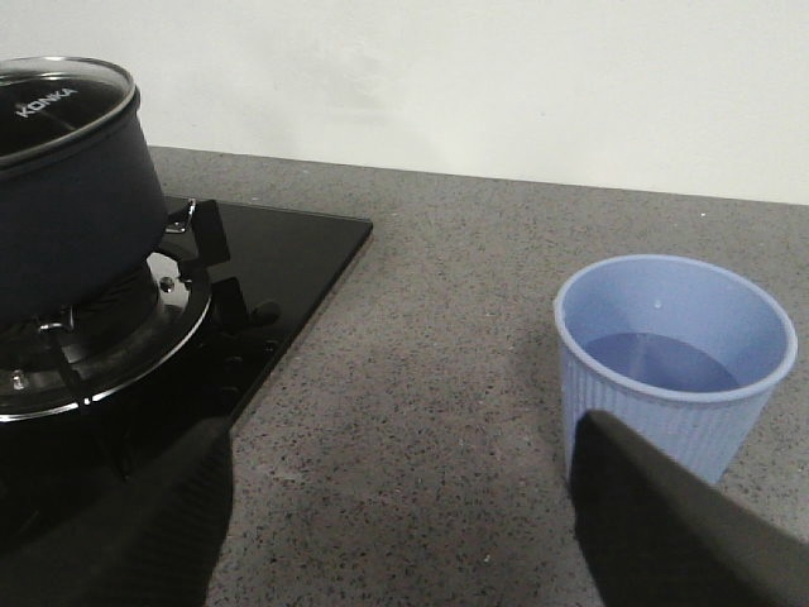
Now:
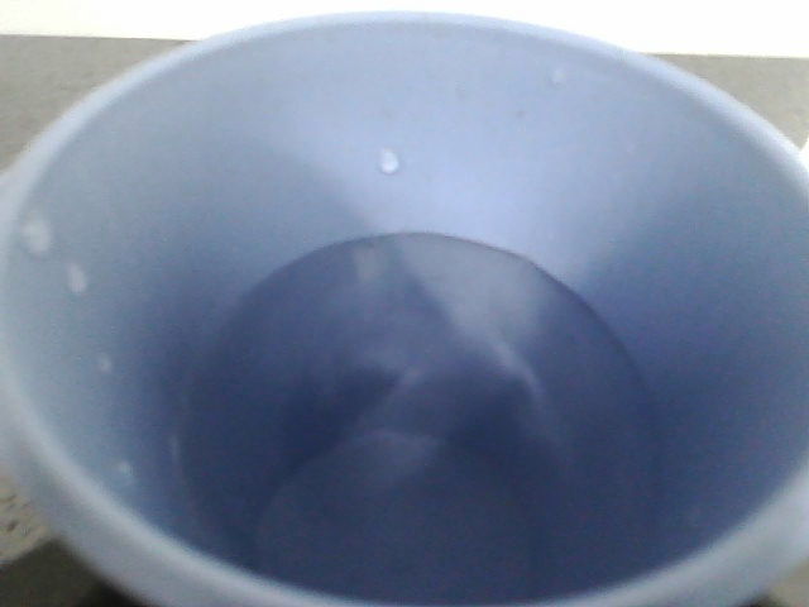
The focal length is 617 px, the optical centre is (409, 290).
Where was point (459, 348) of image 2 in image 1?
[677, 359]
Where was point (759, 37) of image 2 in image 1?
out of view
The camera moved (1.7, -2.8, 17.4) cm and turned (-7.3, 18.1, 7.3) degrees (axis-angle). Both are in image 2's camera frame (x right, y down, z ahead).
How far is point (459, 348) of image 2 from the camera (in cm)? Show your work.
Same point in image 1: (677, 359)
Lens distortion: small
Corrected for the turn = (677, 359) rotated by (7.3, -18.1, -7.3) degrees = (468, 257)
Disparity in y = 257 − 348 = -91 px
Pixels from centre = 257 − 290 = -33 px
Depth = (focal length × move down − pixels from centre × move ahead) / disparity = (617 × (-2.8) − (-33) × 17.4) / (-91) = (-1727.6 − (-574.2)) / (-91) = -1153.4 / (-91) = 12.7 cm
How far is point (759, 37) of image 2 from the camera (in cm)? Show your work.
Same point in image 1: out of view, so can't triangulate
Estimated depth ≈ 38.6 cm
